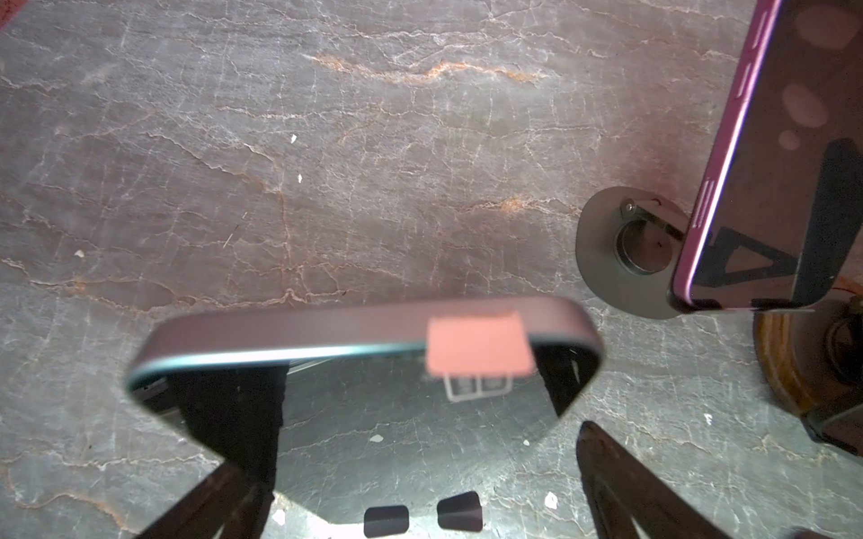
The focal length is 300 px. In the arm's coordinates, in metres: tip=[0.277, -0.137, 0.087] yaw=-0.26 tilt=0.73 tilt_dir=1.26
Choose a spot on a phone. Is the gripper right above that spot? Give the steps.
Phone: at (777, 212)
Spot straight below the gripper: (419, 404)
Gap right in the image ≈ 0.143 m
Gap up in the image ≈ 0.075 m
Image right, in the arm's axes = (cos(yaw), sin(yaw)) = (cos(-0.26), sin(-0.26)) = (0.966, -0.257)
Image up, in the arm's axes = (-sin(yaw), cos(yaw)) = (0.257, 0.966)
Move = gap right × image right + gap up × image up = 0.143 × (0.966, -0.257) + 0.075 × (0.257, 0.966) = (0.157, 0.036) m
Target = tip + move = (0.277, -0.137) + (0.157, 0.036) = (0.434, -0.101) m
Distance to move = √(0.157² + 0.036²) = 0.161 m
Lined up (within 0.02 m)? 0.161 ≥ 0.02, so no
